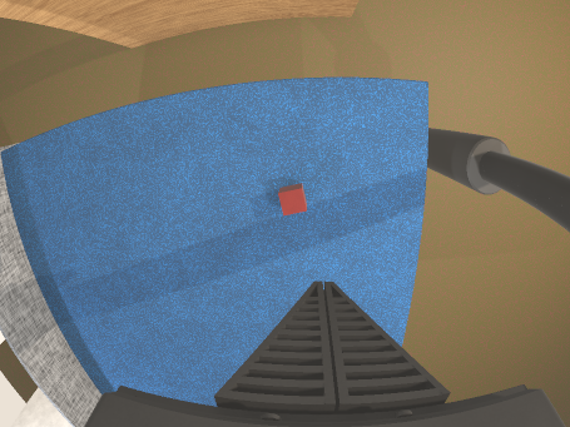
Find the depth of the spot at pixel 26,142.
16 in
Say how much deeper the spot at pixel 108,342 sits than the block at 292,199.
7 in
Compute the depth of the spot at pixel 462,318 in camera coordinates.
49 in
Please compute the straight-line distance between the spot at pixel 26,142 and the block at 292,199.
22 in
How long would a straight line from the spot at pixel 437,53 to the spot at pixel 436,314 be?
48 in
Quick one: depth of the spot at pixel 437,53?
34 in
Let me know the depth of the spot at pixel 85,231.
18 in
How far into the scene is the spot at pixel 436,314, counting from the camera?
49 in
